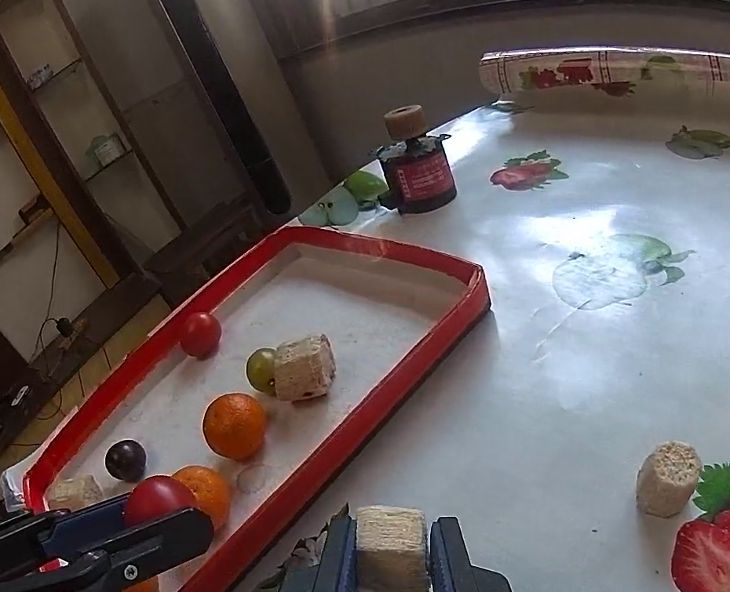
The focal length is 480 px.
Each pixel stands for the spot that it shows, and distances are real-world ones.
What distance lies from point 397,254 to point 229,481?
0.181 m

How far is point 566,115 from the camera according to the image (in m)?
0.529

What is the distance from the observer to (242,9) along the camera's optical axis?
1678 millimetres

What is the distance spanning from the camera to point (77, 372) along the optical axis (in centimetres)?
152.5

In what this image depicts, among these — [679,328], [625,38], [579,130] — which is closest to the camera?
[679,328]

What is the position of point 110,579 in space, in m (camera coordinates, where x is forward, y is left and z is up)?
(0.111, 0.079, -0.079)

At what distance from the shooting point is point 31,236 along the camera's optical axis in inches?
66.54

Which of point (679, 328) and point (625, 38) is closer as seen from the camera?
point (679, 328)

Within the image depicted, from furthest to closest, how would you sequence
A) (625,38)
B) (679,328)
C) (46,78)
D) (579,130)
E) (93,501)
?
(46,78) → (625,38) → (579,130) → (93,501) → (679,328)

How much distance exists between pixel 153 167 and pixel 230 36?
0.640 metres

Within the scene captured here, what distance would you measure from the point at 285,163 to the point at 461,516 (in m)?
1.960

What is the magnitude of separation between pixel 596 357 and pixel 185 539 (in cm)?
20.8

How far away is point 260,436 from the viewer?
9.68 inches

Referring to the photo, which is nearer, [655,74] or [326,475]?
[326,475]

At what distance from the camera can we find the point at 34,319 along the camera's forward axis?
5.783 ft

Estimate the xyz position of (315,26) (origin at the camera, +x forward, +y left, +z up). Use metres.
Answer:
(1.959, 0.235, 1.253)

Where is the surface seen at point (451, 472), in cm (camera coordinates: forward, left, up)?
(20.4, -3.9, -7.8)

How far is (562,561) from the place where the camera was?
152mm

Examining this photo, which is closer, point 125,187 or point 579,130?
point 579,130

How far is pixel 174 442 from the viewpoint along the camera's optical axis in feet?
0.931

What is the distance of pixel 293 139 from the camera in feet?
6.528

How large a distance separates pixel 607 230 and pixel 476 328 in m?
0.133

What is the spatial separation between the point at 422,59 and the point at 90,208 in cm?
141.3
